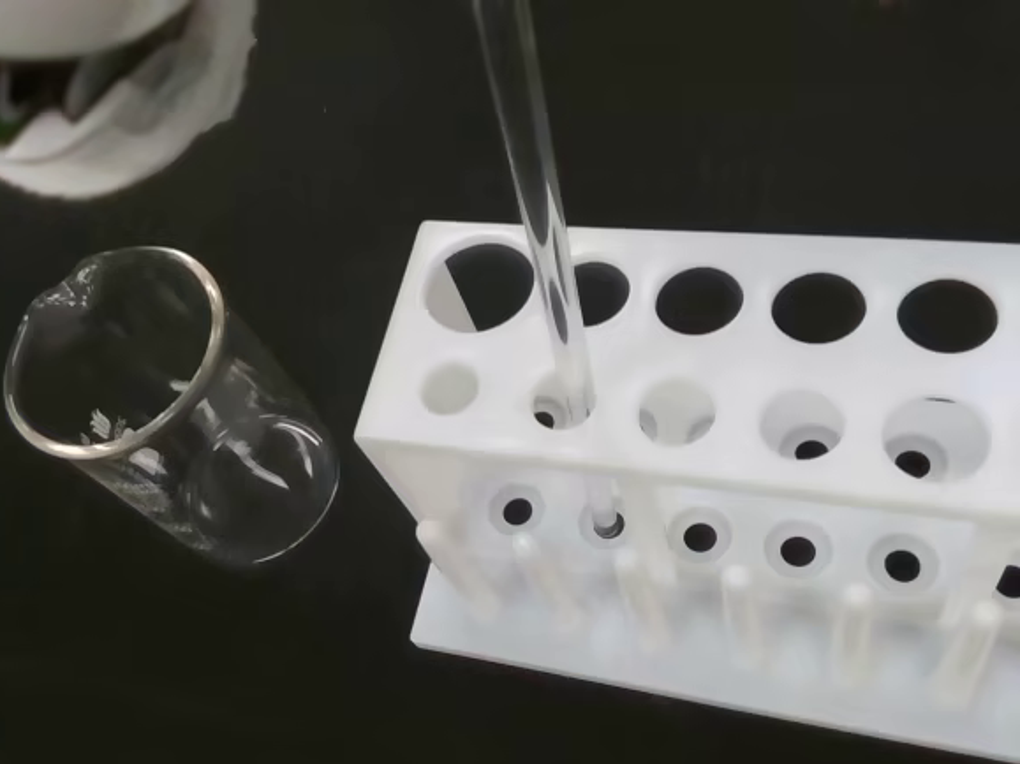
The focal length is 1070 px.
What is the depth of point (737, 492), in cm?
25.3
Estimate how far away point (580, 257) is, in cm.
29.1
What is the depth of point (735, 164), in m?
0.40
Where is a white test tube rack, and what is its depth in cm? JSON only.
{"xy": [885, 470], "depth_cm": 24.0}
